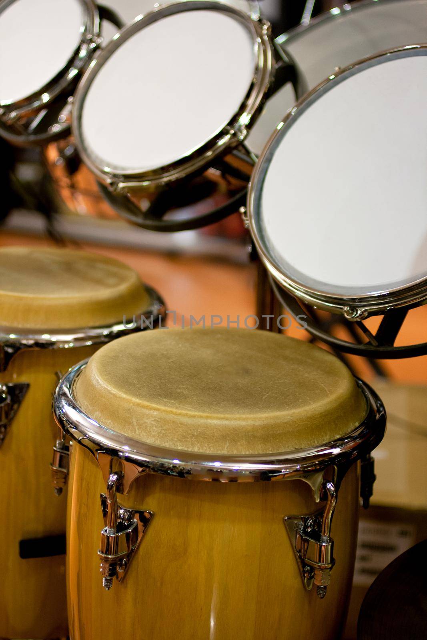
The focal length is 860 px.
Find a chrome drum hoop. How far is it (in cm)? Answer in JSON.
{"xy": [214, 462], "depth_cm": 69.7}
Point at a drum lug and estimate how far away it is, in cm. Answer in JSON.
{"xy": [118, 533], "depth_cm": 72.4}
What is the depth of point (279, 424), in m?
0.718
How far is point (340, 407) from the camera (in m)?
0.752
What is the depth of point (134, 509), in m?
0.731
